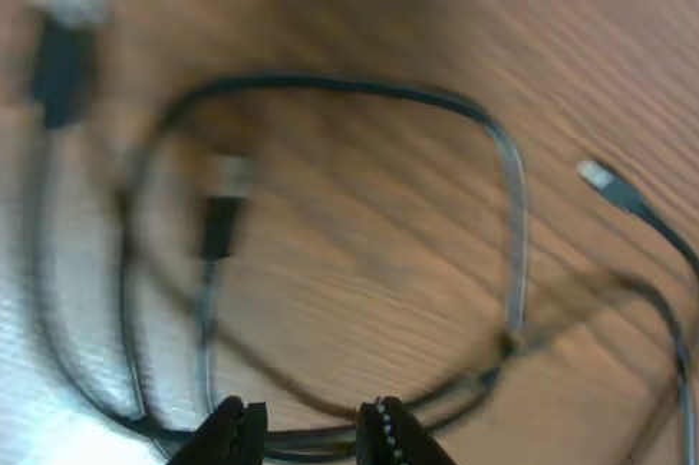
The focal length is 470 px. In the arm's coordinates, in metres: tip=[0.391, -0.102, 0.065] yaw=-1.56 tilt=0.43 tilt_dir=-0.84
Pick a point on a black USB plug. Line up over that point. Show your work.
Black USB plug: pixel (226, 201)
Spot straight below the gripper: (243, 319)
Offset right in the picture ≈ -0.006 m
Offset up in the picture ≈ 0.041 m
Picture right, in the arm's axes = (cos(yaw), sin(yaw)) = (cos(-1.56), sin(-1.56)) = (0.011, -1.000)
Picture up, in the arm's axes = (-sin(yaw), cos(yaw)) = (1.000, 0.011)
Move = offset right · picture right + offset up · picture up = -0.006 · (0.011, -1.000) + 0.041 · (1.000, 0.011) = (0.041, 0.006) m
New position = tip + move = (0.391, -0.102) + (0.041, 0.006) = (0.432, -0.096) m
Length of the move = √(0.041² + 0.006²) = 0.041 m
Lined up to begin with (within 0.02 m)? 0.041 ≥ 0.02, so no
